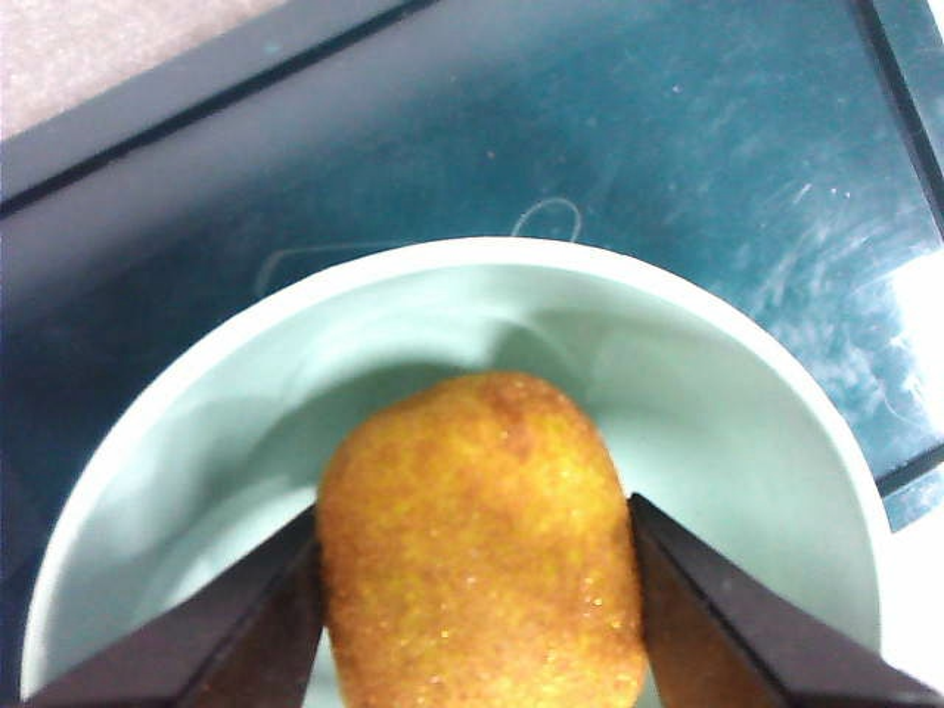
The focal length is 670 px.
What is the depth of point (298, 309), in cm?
9.2
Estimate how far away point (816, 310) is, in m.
0.156
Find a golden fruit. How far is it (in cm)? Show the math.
Position in the image: (480, 546)
Edges: (322, 563), (630, 532)
Apparent size = sqrt((630 - 322)^2 + (563 - 532)^2) = 310 px
True size ≈ 4.8 cm
Depth = focal length * true size / apparent size = 670 * 4.8 / 310 = 10.4 cm
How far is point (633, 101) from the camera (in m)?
0.147
